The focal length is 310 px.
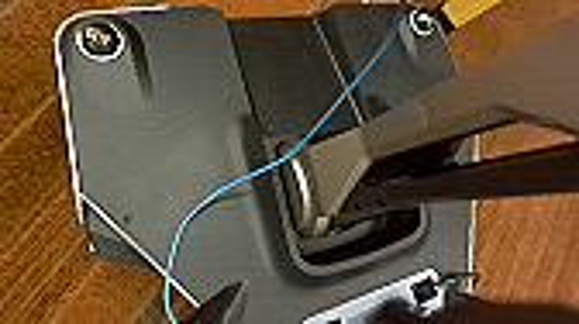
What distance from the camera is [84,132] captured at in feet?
1.22

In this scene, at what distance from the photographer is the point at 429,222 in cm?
47.5

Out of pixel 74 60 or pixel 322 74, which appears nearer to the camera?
pixel 74 60

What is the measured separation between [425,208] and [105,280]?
609 millimetres

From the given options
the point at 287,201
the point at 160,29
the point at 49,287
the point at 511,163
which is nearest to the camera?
the point at 511,163

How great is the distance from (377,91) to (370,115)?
48mm

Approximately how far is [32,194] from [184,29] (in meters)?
0.45

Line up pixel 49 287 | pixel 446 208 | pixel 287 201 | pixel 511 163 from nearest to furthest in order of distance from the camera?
1. pixel 511 163
2. pixel 287 201
3. pixel 446 208
4. pixel 49 287

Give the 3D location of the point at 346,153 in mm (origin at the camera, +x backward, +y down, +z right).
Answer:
(-289, -8, 53)

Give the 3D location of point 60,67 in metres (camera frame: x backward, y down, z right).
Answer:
(-0.377, -0.114, -0.276)

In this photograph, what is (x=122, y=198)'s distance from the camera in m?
0.36

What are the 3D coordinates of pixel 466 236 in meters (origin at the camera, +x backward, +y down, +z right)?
(-0.496, 0.118, 0.282)

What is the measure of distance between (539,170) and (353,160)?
141 millimetres

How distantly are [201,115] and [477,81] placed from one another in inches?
12.95

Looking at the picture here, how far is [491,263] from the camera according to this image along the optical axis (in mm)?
953

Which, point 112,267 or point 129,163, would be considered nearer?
point 129,163

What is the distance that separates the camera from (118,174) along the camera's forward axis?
371mm

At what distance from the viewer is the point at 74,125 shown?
14.58 inches

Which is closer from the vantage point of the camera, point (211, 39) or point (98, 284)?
point (211, 39)

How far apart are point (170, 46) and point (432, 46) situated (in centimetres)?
46.3

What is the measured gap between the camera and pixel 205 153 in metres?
0.40

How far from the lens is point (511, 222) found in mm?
990

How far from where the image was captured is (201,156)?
399 millimetres
